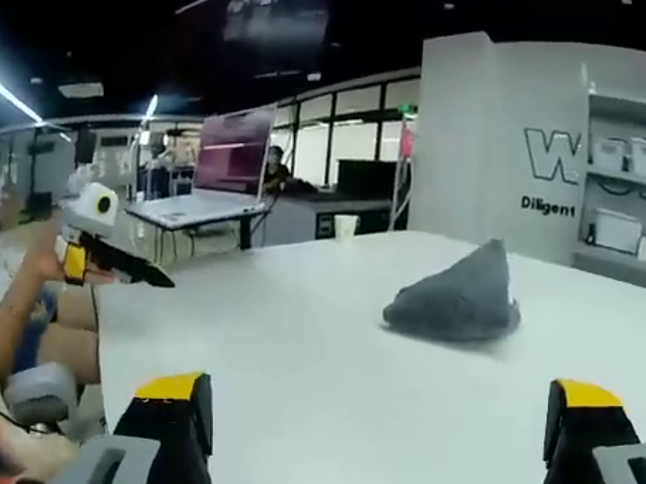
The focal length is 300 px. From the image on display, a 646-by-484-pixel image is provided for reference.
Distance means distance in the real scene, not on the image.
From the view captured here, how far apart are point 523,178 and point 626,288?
195.6cm

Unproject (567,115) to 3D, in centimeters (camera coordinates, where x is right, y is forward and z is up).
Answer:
(202.7, 176.0, 111.5)

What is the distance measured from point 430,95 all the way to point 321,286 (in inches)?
106.60

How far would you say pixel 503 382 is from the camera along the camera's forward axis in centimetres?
28.2

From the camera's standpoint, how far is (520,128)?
211.4cm

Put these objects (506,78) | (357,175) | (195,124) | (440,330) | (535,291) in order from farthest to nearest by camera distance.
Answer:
(195,124), (357,175), (506,78), (535,291), (440,330)

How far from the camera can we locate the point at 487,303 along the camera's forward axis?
344mm

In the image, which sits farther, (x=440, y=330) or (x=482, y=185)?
(x=482, y=185)

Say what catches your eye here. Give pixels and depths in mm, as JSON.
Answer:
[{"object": "towel", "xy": [456, 295], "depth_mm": 375}, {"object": "table", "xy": [324, 372], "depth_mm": 323}, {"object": "screen", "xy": [232, 154], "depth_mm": 753}]

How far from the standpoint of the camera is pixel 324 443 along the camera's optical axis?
21.8 cm

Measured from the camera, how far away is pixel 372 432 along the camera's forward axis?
0.231 metres

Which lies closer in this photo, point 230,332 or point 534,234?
point 230,332

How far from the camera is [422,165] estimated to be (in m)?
2.728

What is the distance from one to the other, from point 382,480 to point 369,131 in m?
4.218

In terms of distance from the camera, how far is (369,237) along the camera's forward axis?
109.1 cm

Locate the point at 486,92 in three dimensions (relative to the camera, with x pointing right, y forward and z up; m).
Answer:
(1.433, 2.195, 1.384)

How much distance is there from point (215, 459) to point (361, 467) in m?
0.120

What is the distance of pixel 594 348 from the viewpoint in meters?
0.311
